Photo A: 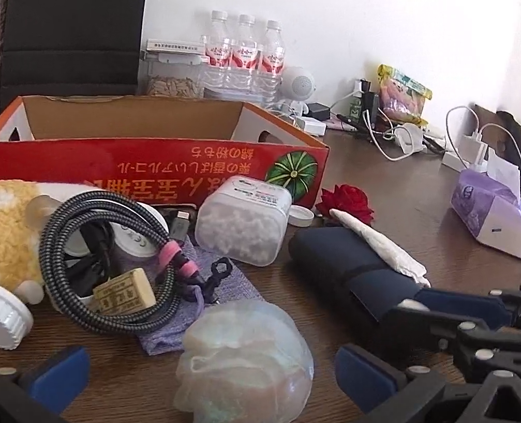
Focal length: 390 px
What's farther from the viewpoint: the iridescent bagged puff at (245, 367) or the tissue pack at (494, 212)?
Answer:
That would be the tissue pack.
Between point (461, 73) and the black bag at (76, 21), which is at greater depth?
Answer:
Point (461, 73) is farther.
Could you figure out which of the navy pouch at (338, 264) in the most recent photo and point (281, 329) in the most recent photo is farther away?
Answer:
I'd go with the navy pouch at (338, 264) in the most recent photo.
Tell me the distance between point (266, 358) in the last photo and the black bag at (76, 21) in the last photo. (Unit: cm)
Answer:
About 66.1 cm.
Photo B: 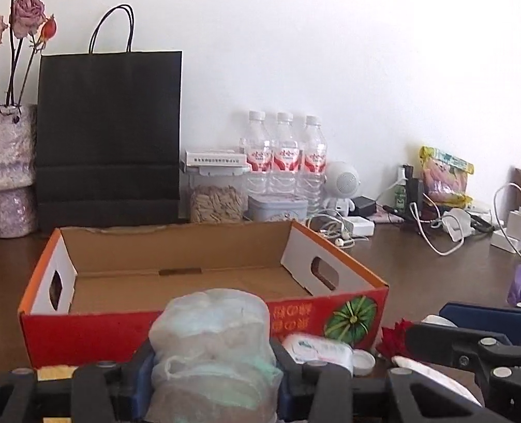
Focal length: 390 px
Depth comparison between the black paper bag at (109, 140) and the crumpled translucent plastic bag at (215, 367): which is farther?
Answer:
The black paper bag is the more distant one.
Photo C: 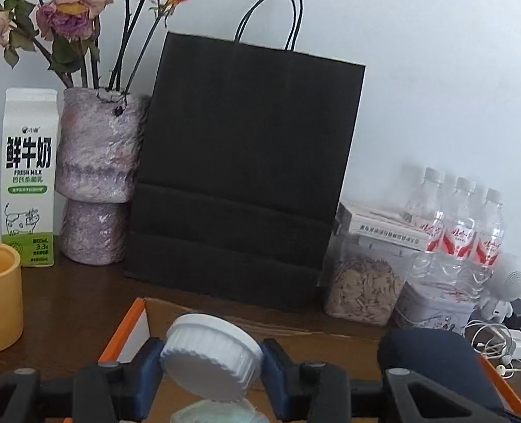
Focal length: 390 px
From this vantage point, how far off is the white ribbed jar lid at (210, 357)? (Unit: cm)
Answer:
Its depth is about 11.2 cm.
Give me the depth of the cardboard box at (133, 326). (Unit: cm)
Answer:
Roughly 26.1 cm from the viewpoint.
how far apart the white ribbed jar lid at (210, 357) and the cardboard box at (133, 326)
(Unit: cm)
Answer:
17.2 cm
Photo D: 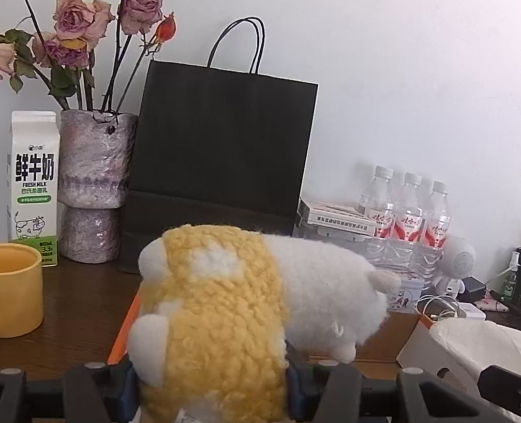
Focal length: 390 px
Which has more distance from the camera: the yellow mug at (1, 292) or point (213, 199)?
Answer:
Point (213, 199), I'd say.
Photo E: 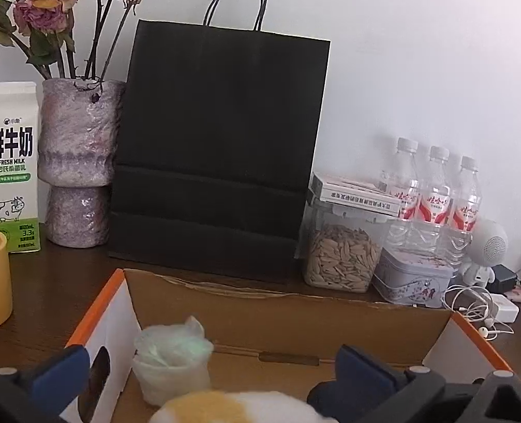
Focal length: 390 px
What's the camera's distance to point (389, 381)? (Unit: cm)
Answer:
9.6 cm.
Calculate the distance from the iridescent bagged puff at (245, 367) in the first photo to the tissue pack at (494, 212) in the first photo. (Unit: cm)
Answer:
roughly 43.0 cm
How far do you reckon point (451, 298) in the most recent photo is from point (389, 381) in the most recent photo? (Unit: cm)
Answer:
It's about 53.2 cm.
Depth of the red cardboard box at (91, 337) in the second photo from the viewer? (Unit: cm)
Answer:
I'd say 26.2 cm.
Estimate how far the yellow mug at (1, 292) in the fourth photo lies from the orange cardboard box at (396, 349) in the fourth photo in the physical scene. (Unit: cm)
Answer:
Best guess: 45.2 cm.
